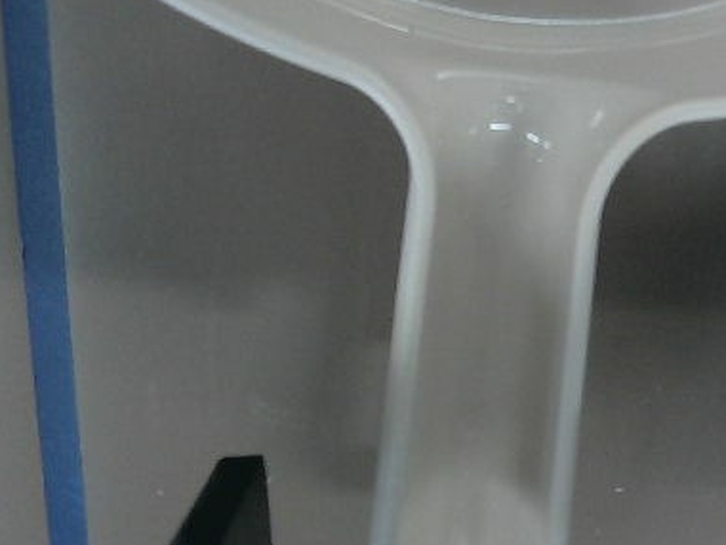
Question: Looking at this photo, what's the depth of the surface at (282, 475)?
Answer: approx. 0.233 m

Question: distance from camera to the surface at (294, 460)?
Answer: approx. 0.232 m

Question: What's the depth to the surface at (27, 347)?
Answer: approx. 0.228 m

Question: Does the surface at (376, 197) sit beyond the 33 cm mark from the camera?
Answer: nope

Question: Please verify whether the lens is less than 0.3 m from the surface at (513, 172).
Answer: yep

